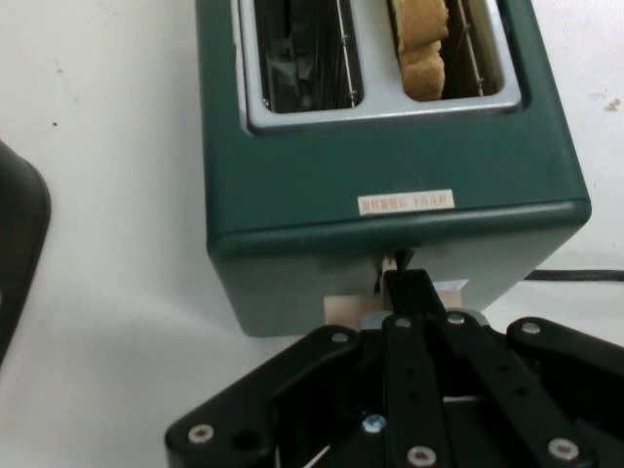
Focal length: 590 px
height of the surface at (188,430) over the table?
8.1 in.
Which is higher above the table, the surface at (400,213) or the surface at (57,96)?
The surface at (400,213).
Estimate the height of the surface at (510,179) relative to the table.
6.1 in.
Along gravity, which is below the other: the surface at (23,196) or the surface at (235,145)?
The surface at (23,196).
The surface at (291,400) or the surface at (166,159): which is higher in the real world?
The surface at (291,400).
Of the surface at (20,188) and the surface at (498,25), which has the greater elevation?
The surface at (498,25).
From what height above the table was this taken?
12.7 in.
